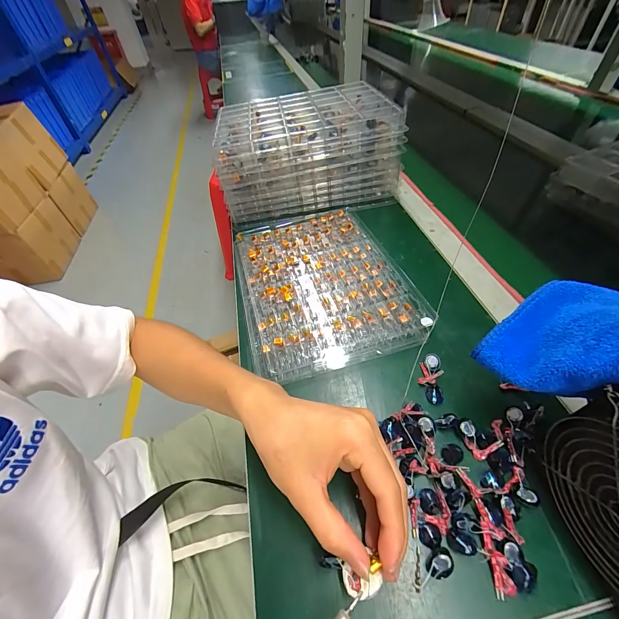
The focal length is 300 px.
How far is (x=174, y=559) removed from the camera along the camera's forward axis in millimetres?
360

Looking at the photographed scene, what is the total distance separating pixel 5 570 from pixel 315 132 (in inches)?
22.62

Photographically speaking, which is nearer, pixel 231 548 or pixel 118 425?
pixel 231 548

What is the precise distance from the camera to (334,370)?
0.316 meters

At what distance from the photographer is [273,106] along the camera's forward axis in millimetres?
525

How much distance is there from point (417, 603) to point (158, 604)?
303 millimetres

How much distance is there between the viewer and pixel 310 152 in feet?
1.474

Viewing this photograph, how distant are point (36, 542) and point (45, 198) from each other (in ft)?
6.905

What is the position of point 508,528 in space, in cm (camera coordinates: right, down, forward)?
(14.7, 16.1, 21.9)

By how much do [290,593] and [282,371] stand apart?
0.172 meters

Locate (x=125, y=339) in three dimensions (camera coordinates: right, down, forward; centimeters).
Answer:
(-20.3, 3.3, 32.7)

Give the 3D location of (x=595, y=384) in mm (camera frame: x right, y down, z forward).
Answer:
(168, 44, 174)

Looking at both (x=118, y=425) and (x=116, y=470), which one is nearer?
(x=116, y=470)

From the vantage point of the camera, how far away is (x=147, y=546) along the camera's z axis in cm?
35.9

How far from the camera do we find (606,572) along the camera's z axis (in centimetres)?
19.3

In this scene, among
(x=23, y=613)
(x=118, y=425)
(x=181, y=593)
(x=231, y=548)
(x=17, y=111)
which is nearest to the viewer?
(x=23, y=613)

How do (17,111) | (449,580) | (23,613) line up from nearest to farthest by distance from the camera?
(449,580) < (23,613) < (17,111)

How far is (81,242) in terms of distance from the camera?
2.081 metres

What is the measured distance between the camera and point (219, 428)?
0.485m

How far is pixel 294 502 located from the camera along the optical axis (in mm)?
197

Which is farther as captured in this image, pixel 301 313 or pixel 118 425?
pixel 118 425

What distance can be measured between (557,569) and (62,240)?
2.354 m

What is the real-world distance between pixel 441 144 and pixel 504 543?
39.89 inches
